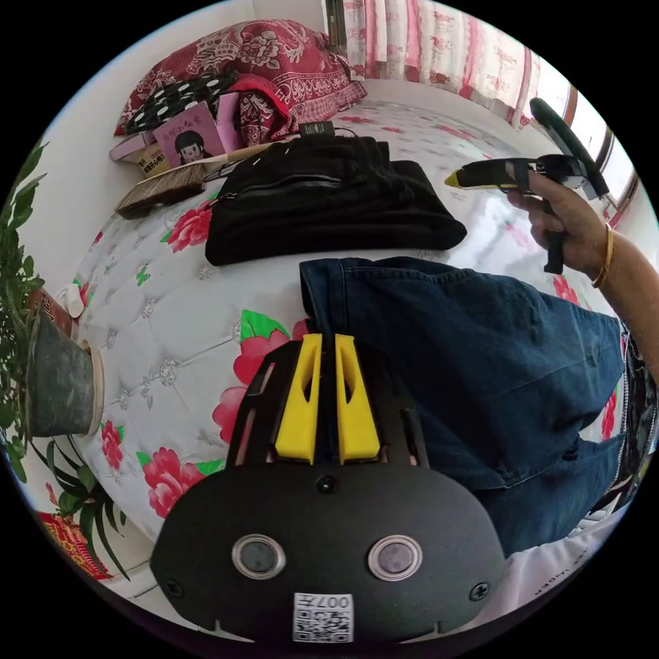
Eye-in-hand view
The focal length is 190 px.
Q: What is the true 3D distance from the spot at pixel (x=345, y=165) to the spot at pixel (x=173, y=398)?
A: 42 centimeters.
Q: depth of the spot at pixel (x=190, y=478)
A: 16 centimeters.
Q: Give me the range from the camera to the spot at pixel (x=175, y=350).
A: 21 centimeters.
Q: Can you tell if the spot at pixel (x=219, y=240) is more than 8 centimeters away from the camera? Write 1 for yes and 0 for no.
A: 1
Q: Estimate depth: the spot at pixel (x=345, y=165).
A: 24 centimeters.
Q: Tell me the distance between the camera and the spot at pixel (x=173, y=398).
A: 19 centimeters.
